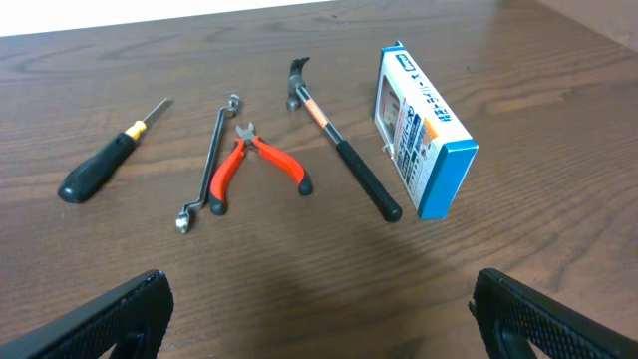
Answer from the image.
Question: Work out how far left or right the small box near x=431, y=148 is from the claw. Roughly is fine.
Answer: 0.08 m right.

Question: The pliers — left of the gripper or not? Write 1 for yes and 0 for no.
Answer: 1

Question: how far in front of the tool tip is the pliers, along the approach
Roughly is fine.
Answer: 0.22 m.

